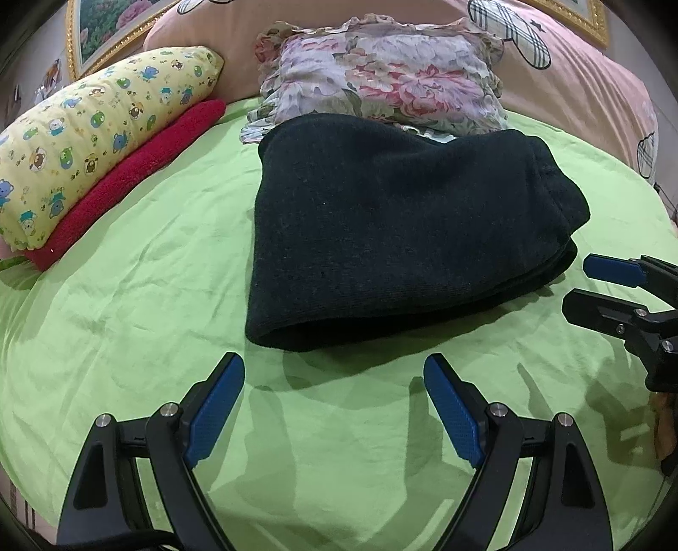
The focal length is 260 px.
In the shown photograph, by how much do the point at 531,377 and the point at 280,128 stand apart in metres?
0.250

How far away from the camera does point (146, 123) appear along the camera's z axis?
0.307 m

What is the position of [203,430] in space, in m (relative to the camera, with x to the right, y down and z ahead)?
(-0.043, 0.048, 0.068)

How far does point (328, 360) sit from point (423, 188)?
123mm

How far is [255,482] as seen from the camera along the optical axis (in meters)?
0.100

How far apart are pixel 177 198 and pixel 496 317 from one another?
1.171ft

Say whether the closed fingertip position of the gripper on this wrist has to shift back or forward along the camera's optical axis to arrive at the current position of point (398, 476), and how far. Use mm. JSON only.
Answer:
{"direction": "back", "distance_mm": 29}

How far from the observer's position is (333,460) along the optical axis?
4.31 inches

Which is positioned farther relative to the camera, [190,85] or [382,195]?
[190,85]

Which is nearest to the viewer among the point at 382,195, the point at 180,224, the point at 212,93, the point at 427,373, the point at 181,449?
the point at 181,449

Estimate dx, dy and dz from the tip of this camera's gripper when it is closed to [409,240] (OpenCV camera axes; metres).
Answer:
(0.040, -0.057, 0.004)

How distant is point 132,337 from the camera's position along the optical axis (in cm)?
15.1

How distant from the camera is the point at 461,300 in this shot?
13.4 cm

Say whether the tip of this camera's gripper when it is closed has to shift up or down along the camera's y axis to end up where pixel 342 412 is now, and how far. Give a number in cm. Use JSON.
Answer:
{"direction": "down", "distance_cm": 3.4}

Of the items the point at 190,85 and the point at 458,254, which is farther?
the point at 190,85

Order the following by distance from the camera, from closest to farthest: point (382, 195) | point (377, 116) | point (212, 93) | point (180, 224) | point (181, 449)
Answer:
point (181, 449) < point (382, 195) < point (180, 224) < point (377, 116) < point (212, 93)

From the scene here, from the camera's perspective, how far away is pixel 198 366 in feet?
0.463

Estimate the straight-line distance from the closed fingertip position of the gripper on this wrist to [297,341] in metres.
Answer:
0.029

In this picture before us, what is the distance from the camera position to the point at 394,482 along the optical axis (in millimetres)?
99

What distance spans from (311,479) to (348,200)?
14.7 centimetres

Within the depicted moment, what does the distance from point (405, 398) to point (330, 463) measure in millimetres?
54

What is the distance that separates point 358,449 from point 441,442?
45 millimetres

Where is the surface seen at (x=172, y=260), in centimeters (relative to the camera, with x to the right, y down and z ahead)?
(-14.4, -2.0, 20.1)

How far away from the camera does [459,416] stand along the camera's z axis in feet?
0.248

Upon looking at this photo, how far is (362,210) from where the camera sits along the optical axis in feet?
0.450

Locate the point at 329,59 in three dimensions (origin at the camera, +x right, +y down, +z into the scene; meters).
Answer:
(-0.009, -0.385, 0.330)

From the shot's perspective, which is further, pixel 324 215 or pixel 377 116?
pixel 377 116
